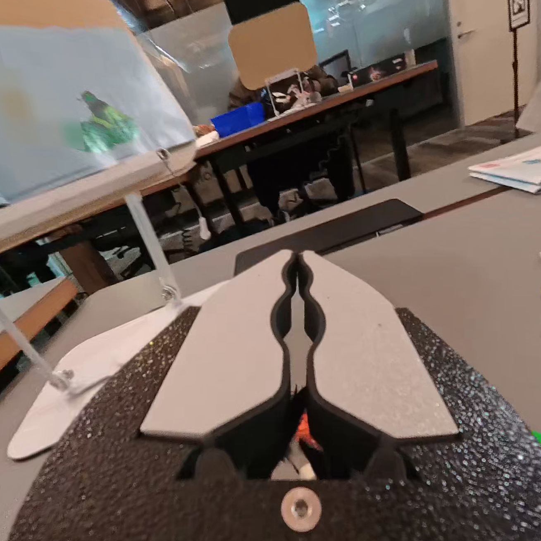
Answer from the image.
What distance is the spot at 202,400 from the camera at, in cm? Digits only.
7.0
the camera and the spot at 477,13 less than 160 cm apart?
No
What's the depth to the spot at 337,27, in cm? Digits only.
326.9
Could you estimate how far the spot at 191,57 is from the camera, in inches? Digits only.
131.2
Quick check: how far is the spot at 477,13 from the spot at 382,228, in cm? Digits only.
424.8
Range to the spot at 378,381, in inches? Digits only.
2.8
